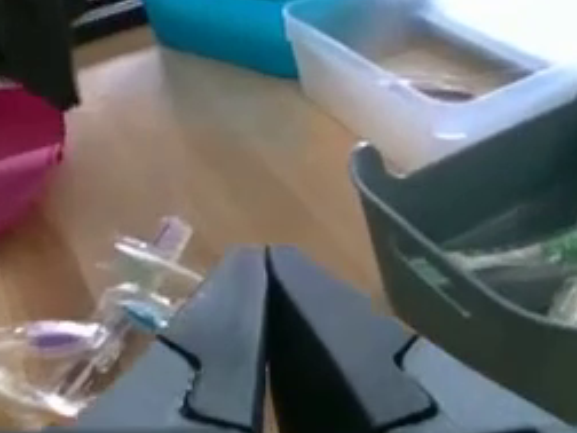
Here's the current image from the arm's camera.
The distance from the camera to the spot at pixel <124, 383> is 2.6 in.
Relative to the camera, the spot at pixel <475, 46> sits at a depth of 21.1 in.
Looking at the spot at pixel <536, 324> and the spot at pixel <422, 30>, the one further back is the spot at pixel <422, 30>.
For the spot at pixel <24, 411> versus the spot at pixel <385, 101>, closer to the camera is the spot at pixel <24, 411>.
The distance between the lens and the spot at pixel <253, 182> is 18.4 in.
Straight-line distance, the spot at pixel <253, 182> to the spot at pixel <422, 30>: 8.0 in.
